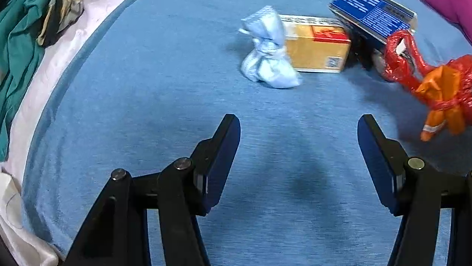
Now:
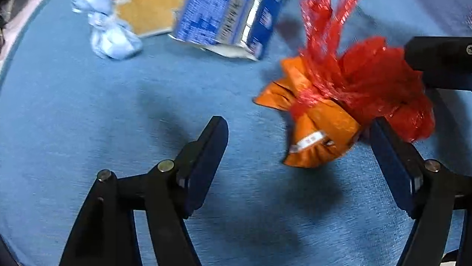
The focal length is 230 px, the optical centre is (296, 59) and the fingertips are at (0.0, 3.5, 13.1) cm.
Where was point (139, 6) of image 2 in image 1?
[301, 45]
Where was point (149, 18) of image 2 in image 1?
[305, 56]
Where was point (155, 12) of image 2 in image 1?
[312, 54]
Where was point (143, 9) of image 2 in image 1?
[304, 49]
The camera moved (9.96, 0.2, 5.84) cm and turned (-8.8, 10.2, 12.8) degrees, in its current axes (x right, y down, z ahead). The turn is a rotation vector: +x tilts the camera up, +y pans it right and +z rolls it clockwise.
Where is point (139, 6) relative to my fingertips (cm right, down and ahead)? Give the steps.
Match in image 1: (301, 45)
Lens distortion: too large to triangulate
Estimated depth ≈ 16.7 cm
Right of the camera ≈ -14.2 cm
Down from the camera ≈ -4.7 cm
From the fingertips = (right, down, depth) − fingertips = (-14.2, -4.7, 16.7) − (0.0, 3.5, 13.1) = (-14.2, -8.2, 3.6) cm
Between the fingers? no
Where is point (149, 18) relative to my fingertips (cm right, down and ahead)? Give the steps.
Match in image 1: (305, 56)
Lens distortion: too large to triangulate
Estimated depth ≈ 18.0 cm
Right of the camera ≈ -13.7 cm
Down from the camera ≈ -3.8 cm
From the fingertips = (right, down, depth) − fingertips = (-13.7, -3.8, 18.0) − (0.0, 3.5, 13.1) = (-13.7, -7.3, 4.9) cm
Between the fingers? no
